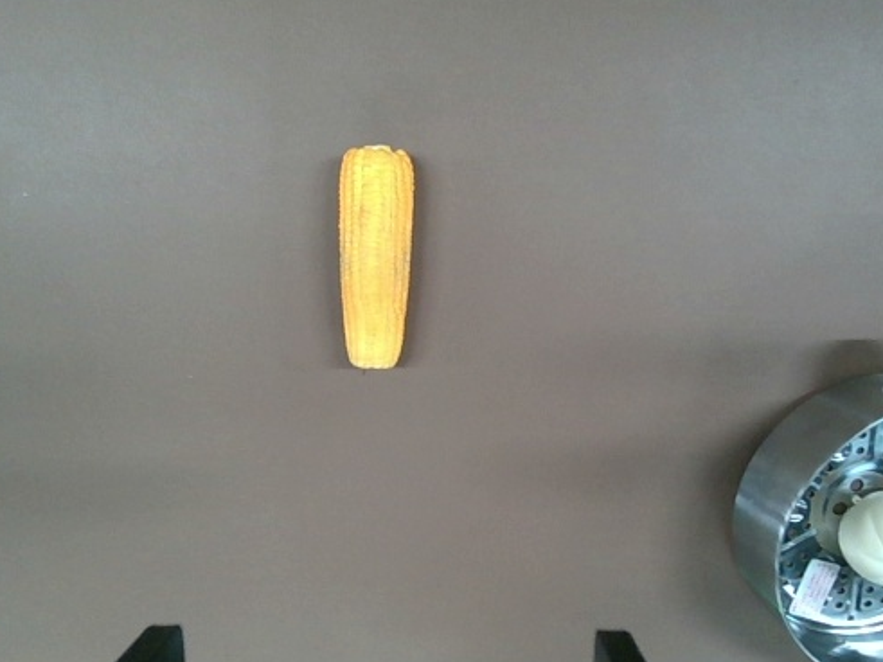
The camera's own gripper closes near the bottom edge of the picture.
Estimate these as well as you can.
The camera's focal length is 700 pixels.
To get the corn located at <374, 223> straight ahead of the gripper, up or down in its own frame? Move up.
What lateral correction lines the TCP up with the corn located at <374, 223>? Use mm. My estimate is 31 mm to the left.
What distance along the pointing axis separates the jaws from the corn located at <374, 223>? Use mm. Still 324 mm.
